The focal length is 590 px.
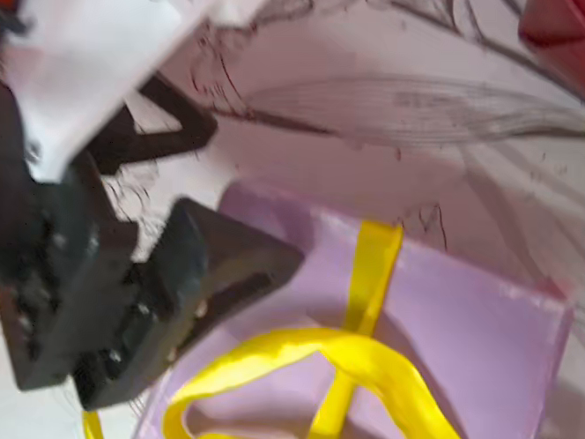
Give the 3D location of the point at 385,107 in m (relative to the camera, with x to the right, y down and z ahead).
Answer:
(0.047, -0.057, 0.321)

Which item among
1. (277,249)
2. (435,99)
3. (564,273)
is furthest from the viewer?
(435,99)

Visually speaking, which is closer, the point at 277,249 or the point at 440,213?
the point at 277,249

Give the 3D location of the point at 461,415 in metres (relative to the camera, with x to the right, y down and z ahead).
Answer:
(0.057, 0.062, 0.219)

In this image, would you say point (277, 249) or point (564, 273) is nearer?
point (277, 249)

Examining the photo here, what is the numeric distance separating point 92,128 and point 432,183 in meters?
0.197

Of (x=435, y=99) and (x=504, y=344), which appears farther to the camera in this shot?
(x=435, y=99)

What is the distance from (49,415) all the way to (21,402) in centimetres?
1.9

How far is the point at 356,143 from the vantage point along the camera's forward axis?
320 millimetres

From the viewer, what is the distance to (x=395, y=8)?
330mm

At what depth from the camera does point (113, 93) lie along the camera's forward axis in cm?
15.9

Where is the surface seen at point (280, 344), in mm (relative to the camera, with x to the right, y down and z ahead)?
(-6, 41, 220)

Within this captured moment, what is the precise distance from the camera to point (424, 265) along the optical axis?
0.229 metres

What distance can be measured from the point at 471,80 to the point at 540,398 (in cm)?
16.0

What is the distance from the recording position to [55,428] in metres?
0.313

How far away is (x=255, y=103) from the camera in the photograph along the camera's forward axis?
33.0 cm

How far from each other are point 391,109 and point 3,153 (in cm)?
21.6

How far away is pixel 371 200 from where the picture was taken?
1.031 feet

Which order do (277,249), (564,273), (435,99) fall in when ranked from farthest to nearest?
1. (435,99)
2. (564,273)
3. (277,249)

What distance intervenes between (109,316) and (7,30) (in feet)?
0.292

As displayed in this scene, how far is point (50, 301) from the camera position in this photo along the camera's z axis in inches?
6.41

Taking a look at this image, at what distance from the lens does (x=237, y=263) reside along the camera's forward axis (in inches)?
7.04
